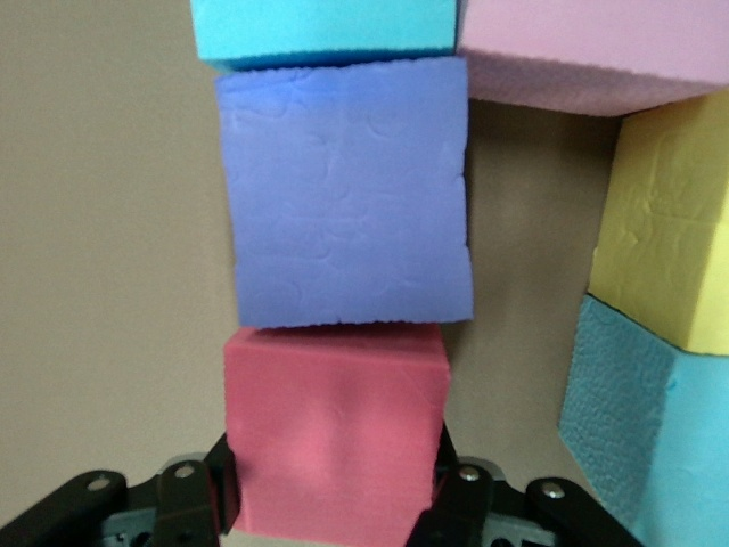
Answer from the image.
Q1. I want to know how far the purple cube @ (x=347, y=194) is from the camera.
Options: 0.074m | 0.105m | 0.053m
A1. 0.105m

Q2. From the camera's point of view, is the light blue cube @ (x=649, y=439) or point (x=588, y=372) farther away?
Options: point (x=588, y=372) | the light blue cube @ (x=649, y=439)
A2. point (x=588, y=372)

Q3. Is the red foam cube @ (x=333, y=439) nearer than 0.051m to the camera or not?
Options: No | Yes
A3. No

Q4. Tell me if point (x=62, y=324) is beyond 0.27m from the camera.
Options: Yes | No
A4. No

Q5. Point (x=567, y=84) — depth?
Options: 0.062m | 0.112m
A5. 0.112m

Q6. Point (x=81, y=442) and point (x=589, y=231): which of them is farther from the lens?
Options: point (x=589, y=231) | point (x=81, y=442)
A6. point (x=81, y=442)

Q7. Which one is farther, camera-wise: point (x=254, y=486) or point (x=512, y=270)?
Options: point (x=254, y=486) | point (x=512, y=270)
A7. point (x=512, y=270)

